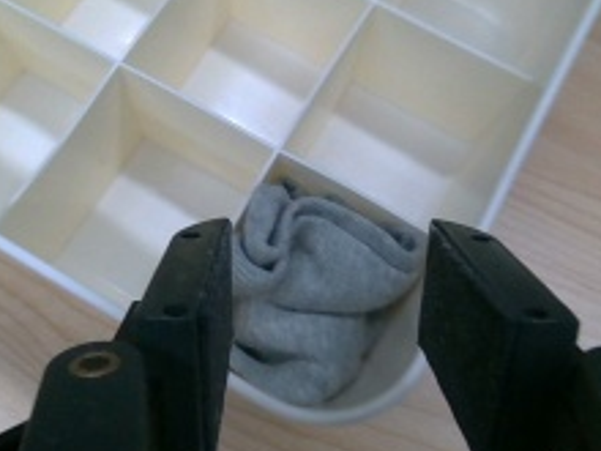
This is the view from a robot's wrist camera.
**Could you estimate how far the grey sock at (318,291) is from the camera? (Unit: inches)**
6.9 in.

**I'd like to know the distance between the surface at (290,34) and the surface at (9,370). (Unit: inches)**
6.4 in.

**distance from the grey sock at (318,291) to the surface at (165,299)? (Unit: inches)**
3.9 in.

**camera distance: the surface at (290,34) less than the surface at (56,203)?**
No.

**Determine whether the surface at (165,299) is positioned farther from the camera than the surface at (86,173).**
No.

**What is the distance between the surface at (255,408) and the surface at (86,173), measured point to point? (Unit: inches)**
3.9 in.

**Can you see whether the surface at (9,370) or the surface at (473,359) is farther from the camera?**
The surface at (9,370).

